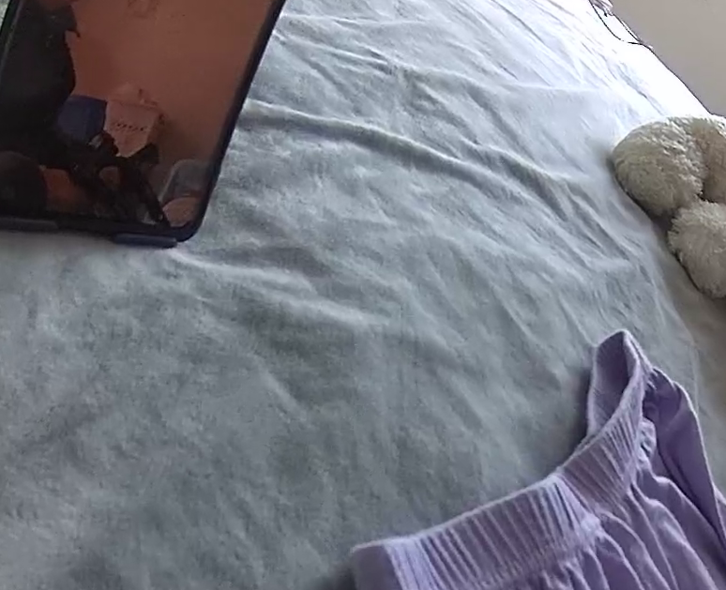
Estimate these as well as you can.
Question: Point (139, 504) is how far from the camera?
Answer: 14.6 centimeters.

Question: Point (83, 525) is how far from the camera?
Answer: 13.5 centimeters.

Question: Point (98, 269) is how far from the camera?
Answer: 18.7 centimeters.

